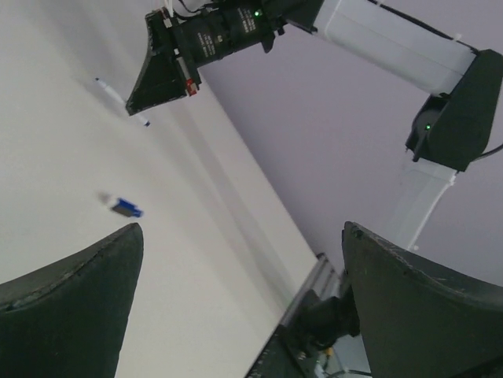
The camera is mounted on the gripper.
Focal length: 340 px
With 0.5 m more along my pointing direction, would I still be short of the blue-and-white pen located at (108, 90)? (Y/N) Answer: N
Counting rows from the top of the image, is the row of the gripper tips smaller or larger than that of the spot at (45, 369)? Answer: smaller
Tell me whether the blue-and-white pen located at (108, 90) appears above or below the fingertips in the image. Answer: above
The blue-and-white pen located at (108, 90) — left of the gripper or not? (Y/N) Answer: Y
